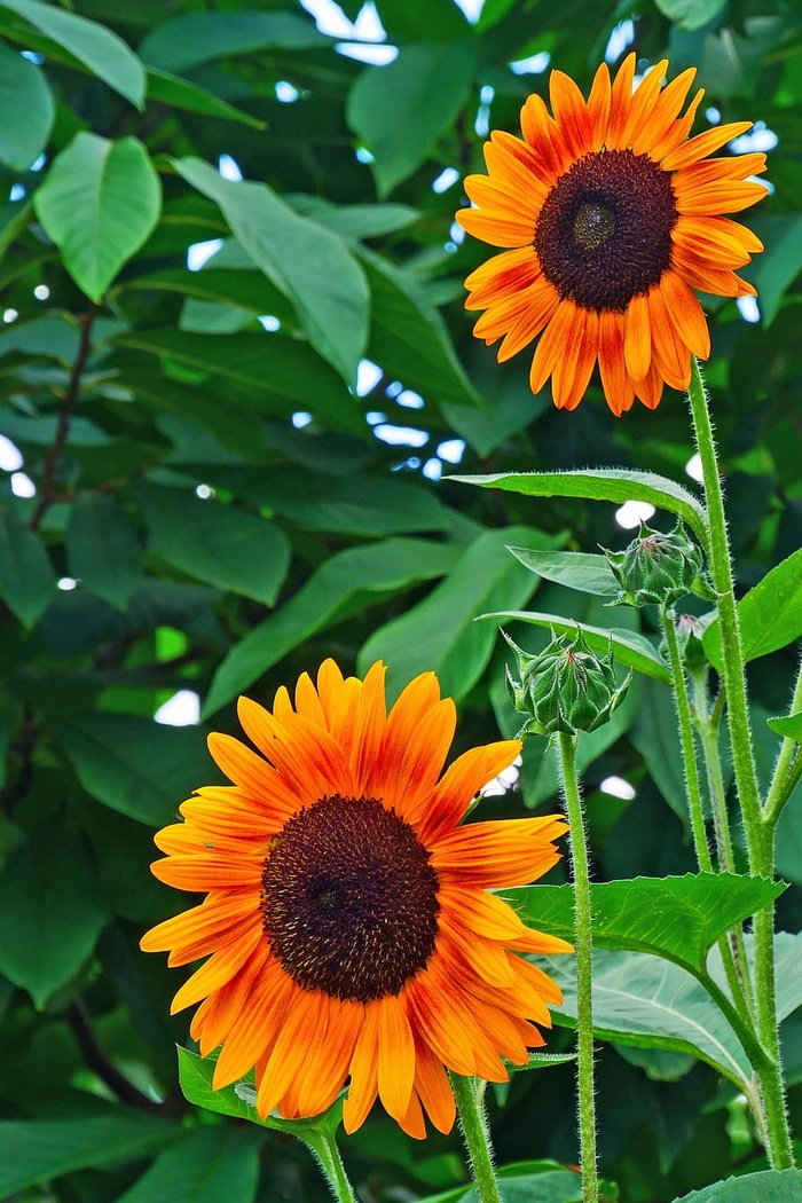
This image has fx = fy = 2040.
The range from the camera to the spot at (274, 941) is 0.638m.
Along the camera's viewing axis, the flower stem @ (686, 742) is 0.692m out.
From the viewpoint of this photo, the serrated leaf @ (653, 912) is 0.676m away.
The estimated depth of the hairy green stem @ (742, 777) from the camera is 0.688m.
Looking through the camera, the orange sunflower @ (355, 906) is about 0.630m away.
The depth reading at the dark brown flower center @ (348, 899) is 0.630m.
